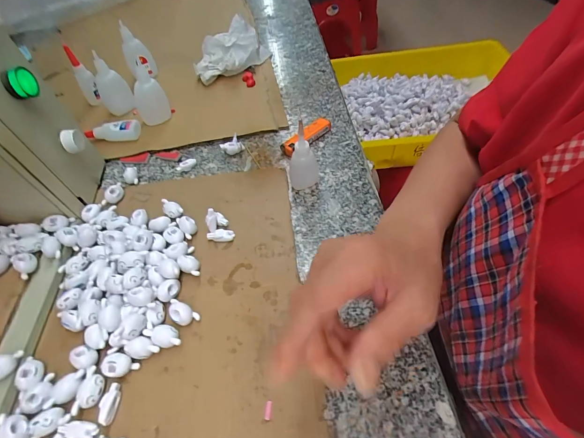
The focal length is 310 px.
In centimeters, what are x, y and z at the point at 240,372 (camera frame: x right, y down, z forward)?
(-4.4, 13.0, 25.9)

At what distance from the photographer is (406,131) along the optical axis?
0.764 metres

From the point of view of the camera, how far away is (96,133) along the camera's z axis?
1.474 ft

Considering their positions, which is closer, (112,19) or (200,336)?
(200,336)

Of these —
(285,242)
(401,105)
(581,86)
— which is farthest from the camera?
(401,105)

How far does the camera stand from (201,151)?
0.440 meters

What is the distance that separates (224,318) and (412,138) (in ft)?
1.948

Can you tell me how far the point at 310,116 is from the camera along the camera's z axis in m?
0.468

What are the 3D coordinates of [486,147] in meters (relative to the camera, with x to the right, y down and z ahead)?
(0.160, -0.059, 0.255)

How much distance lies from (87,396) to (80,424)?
0.062 ft

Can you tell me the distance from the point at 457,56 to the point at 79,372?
1.132 metres

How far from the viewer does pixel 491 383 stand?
179 millimetres

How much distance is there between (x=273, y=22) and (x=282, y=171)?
484 millimetres

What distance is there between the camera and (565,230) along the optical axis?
174mm

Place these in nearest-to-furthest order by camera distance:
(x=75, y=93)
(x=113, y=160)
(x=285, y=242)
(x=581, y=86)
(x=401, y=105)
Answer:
(x=581, y=86)
(x=285, y=242)
(x=113, y=160)
(x=75, y=93)
(x=401, y=105)

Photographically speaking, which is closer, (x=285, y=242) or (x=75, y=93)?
(x=285, y=242)

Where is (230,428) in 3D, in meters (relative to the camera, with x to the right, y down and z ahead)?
(-0.047, 0.162, 0.235)

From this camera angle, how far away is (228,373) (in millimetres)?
259

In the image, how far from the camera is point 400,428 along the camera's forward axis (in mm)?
230

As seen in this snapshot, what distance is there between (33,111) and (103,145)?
12.6 centimetres

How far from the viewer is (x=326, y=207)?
1.189 feet

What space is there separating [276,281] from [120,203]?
0.227 m

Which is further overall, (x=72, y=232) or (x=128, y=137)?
(x=128, y=137)
